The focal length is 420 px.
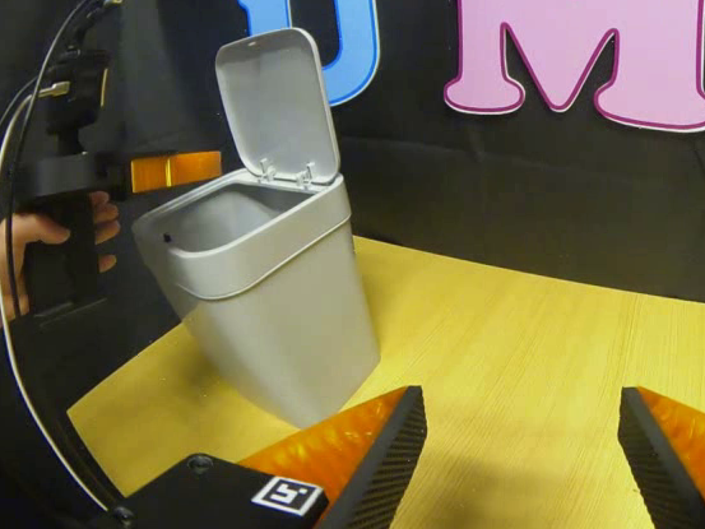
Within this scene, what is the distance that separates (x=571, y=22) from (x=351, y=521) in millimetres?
529

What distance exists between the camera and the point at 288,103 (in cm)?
43.1

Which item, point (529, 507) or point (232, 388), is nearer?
point (529, 507)

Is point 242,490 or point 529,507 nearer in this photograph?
point 242,490

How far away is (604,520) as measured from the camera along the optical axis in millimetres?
278

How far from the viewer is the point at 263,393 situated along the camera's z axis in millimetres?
466

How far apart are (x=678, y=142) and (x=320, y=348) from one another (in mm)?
514

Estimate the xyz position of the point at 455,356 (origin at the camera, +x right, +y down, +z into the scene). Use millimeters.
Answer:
(140, 150, 556)

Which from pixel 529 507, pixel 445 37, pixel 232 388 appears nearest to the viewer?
pixel 529 507

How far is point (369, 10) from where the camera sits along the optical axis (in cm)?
51.5

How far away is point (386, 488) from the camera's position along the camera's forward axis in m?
0.103

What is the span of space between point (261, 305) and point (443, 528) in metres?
0.310

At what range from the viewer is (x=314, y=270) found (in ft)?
1.408

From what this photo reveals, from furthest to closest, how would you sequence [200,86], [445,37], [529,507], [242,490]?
[200,86]
[445,37]
[529,507]
[242,490]

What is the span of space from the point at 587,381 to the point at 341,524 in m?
0.482

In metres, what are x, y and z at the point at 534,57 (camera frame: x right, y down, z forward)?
(0.203, -0.292, 0.406)

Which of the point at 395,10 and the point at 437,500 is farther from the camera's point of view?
the point at 395,10

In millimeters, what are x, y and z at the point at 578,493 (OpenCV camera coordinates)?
(202, 284, 319)

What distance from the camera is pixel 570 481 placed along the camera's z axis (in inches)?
13.20

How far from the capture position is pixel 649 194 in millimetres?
416

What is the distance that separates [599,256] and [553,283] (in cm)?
10.6

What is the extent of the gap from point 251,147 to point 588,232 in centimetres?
50.2

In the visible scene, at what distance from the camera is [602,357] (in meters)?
0.461
